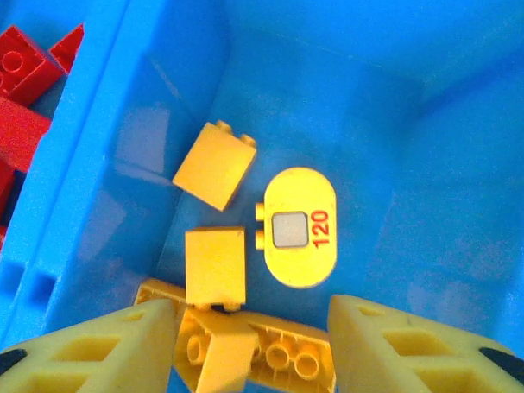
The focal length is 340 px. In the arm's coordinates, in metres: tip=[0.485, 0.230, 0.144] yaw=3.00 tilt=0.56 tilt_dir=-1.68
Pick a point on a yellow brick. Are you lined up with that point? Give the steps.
Yellow brick: at (216, 164)
Going straight down, the gripper lands at: (255, 265)
Error right in the image ≈ -0.019 m
Error up in the image ≈ 0.057 m
Image right, in the arm's axes = (cos(yaw), sin(yaw)) = (cos(3.00), sin(3.00)) = (-0.990, 0.141)
Image up, in the arm's axes = (-sin(yaw), cos(yaw)) = (-0.141, -0.990)
Move = error right · image right + error up · image up = -0.019 · (-0.990, 0.141) + 0.057 · (-0.141, -0.990) = (0.011, -0.059) m
New position = tip + move = (0.485, 0.230) + (0.011, -0.059) = (0.496, 0.171) m
Length of the move = √(0.011² + (-0.059)²) = 0.060 m
Lined up (within 0.02 m)? 0.060 ≥ 0.02, so no
